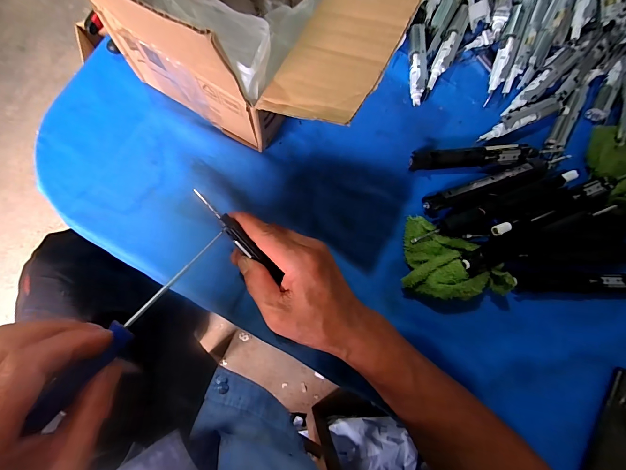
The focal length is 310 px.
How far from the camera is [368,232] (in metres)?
0.34

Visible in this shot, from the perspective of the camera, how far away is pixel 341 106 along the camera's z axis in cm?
22.3

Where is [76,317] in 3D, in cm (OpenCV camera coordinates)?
(-25.0, 8.8, 32.1)

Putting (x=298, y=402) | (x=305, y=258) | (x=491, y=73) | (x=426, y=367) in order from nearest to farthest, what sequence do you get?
(x=305, y=258)
(x=426, y=367)
(x=491, y=73)
(x=298, y=402)

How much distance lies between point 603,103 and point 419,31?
0.23 meters

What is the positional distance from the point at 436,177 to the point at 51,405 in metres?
0.38

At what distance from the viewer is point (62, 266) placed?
1.058ft

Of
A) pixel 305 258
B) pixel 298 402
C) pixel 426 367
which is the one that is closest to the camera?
pixel 305 258

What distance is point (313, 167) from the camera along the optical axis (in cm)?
34.6

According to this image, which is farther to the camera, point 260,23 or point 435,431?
point 435,431

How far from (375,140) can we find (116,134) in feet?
0.92

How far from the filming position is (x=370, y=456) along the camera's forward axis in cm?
87.2

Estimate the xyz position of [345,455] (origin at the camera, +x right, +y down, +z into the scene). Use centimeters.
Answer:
(8.9, 60.5, 85.9)

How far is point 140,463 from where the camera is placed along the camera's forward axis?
314 mm

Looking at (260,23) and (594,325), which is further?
(594,325)

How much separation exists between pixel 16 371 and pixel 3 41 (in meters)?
1.36

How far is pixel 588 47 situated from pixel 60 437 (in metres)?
0.60

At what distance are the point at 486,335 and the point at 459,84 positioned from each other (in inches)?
11.26

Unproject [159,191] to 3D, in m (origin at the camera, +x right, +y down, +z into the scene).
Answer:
(-0.161, -0.046, 0.324)

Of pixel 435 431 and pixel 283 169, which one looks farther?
pixel 283 169

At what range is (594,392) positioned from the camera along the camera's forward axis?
32.9 centimetres

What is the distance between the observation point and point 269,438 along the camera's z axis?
384 millimetres

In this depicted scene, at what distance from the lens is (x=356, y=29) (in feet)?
0.80
